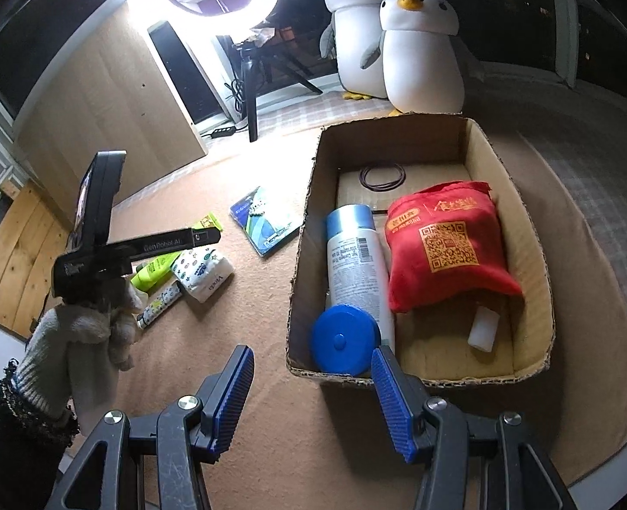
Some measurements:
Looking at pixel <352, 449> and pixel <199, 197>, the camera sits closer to pixel <352, 449>.
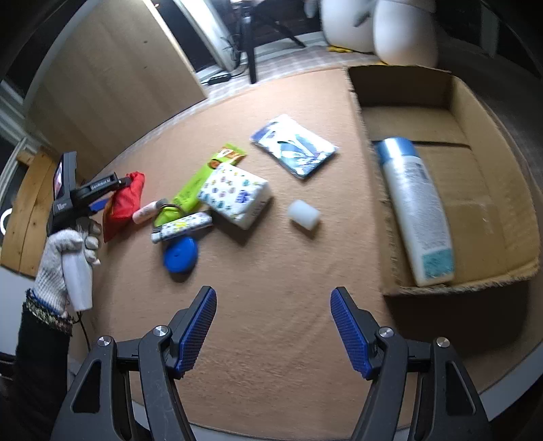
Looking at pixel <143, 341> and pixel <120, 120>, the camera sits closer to pixel <143, 341>.
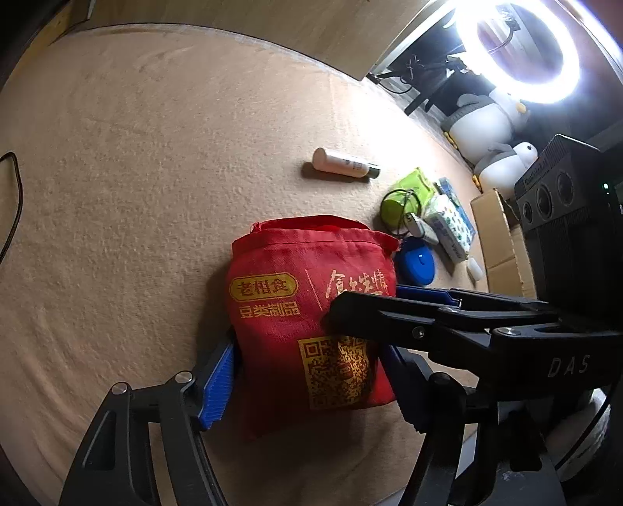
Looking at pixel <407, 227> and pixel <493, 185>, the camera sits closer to pixel <407, 227>.
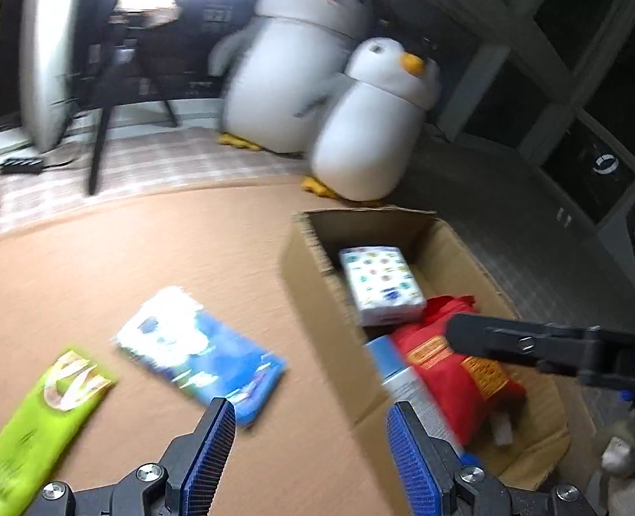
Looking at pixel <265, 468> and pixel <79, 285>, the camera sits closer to pixel <265, 468>.
